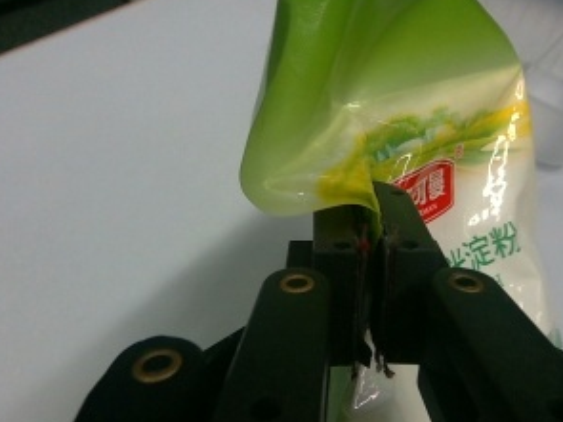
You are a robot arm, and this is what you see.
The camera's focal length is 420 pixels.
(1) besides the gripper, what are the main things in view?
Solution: a green and white bag, a white table
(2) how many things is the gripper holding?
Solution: one
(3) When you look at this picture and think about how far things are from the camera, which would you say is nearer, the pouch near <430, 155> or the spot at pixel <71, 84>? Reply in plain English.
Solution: The pouch near <430, 155>, it seems.
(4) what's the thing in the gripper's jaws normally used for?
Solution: storing starch for cooking
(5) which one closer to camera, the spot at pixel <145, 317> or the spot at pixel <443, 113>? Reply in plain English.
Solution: The closer one is the spot at pixel <443, 113>.
